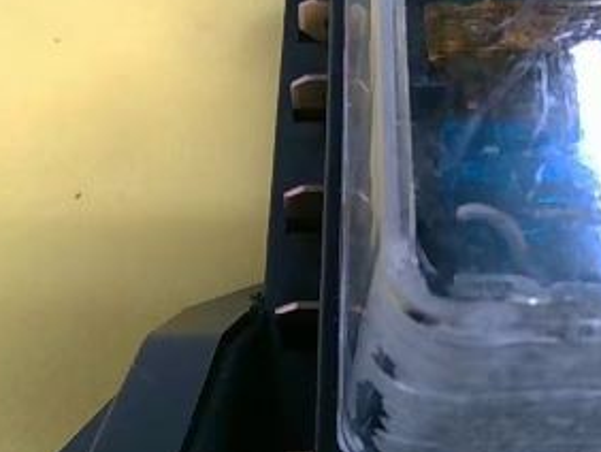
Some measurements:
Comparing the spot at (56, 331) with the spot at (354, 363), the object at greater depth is the spot at (56, 331).
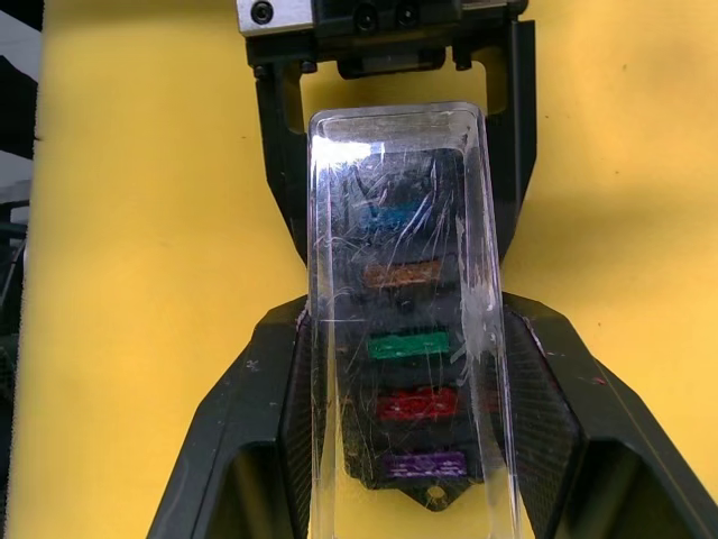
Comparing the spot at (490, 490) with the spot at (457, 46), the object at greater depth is the spot at (457, 46).
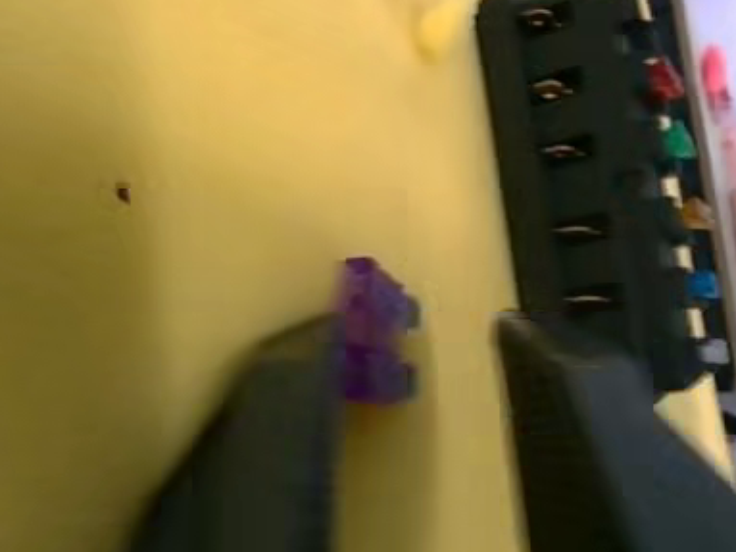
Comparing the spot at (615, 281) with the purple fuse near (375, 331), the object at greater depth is the spot at (615, 281).
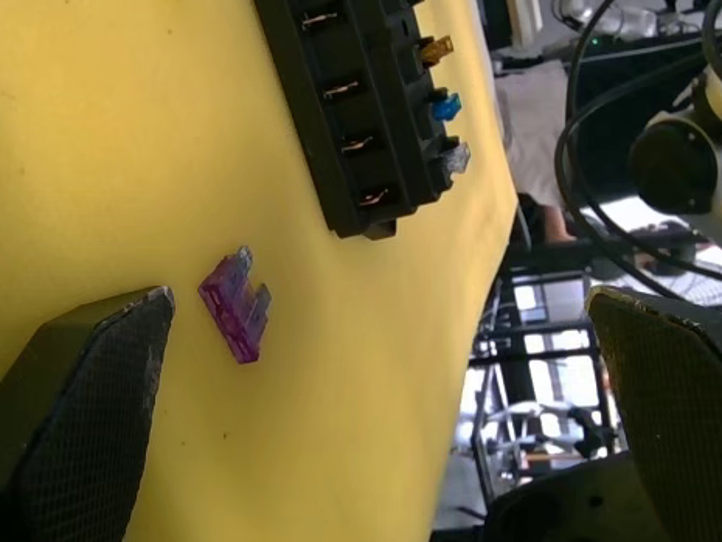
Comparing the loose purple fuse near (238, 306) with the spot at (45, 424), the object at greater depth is the loose purple fuse near (238, 306).
